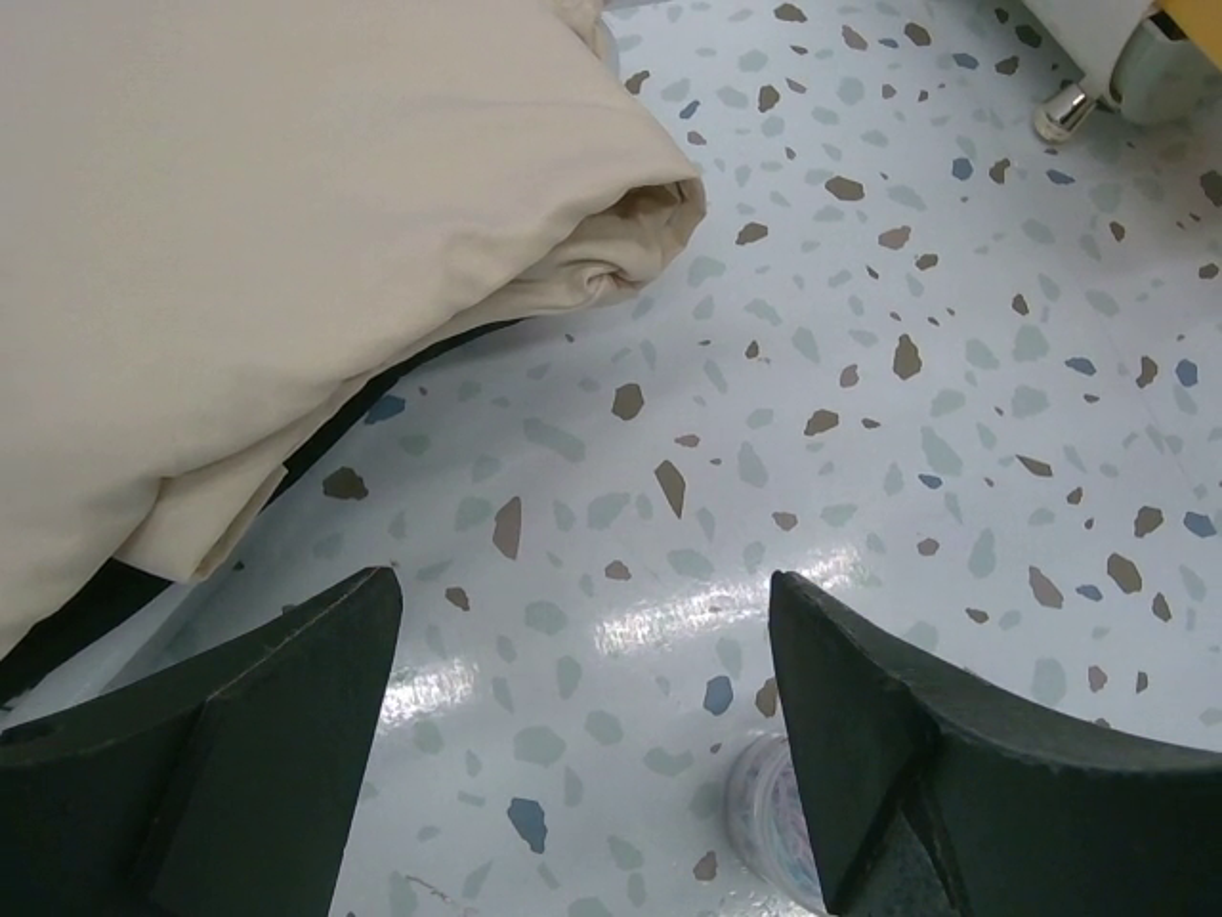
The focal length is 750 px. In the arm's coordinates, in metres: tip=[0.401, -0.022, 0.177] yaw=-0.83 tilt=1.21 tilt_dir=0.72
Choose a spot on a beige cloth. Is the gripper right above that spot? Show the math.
Beige cloth: pixel (264, 199)
Going straight down, the gripper lands at: (577, 670)
Gap right in the picture: about -0.085 m
Gap up in the picture: about 0.103 m
Picture right, in the arm's axes = (cos(yaw), sin(yaw)) = (cos(-0.83), sin(-0.83)) = (0.675, -0.738)
Picture up, in the arm's axes = (-sin(yaw), cos(yaw)) = (0.738, 0.675)
Move = gap right * picture right + gap up * picture up = -0.085 * (0.675, -0.738) + 0.103 * (0.738, 0.675) = (0.019, 0.132) m
Goal = tip + move = (0.401, -0.022) + (0.019, 0.132) = (0.420, 0.110) m
Distance to move = sqrt(0.019^2 + 0.132^2) = 0.133 m
Lined up (within 0.02 m)? 0.133 >= 0.02, so no
